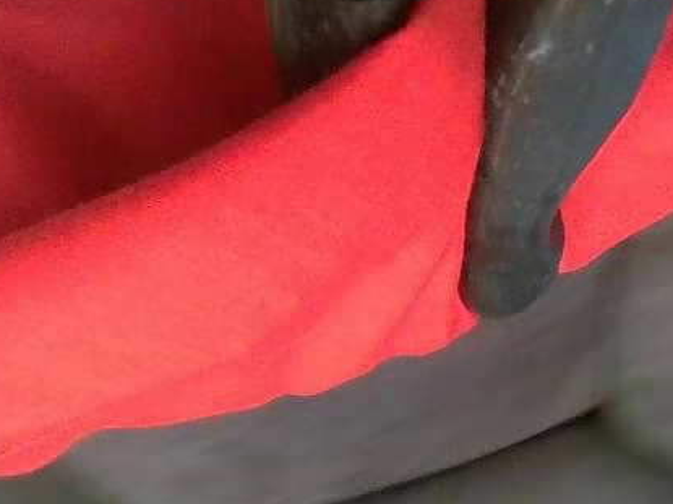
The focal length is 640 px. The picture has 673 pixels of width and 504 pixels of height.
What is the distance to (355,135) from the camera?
0.182 feet

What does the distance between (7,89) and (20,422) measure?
4.2cm

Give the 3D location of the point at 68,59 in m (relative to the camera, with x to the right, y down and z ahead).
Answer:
(-0.033, -0.024, 0.082)

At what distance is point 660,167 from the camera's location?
8.6 centimetres

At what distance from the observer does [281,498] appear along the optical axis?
57.7 centimetres

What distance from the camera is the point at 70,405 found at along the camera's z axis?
6.2 cm

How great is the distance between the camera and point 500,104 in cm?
5.4

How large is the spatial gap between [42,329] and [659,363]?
48.4 cm

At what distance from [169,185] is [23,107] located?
37mm

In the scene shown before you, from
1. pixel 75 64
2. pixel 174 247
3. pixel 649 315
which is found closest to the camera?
pixel 174 247

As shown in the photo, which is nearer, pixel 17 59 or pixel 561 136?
pixel 561 136

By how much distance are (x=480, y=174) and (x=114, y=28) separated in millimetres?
49

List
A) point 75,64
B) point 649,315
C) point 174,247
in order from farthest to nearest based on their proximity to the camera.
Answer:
point 649,315 > point 75,64 > point 174,247

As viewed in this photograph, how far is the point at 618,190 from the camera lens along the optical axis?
0.296 feet

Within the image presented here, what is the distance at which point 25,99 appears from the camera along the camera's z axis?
8.1cm

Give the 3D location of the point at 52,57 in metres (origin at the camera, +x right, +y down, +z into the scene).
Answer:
(-0.035, -0.024, 0.082)

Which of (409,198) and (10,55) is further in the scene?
(10,55)

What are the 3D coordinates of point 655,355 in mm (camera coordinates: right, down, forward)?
(234, 76, 451)

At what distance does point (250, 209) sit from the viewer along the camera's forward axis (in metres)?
0.054

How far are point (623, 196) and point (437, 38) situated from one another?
0.053 m

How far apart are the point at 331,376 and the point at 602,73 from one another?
4.9cm

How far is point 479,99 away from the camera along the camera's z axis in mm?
56

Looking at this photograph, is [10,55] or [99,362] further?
[10,55]
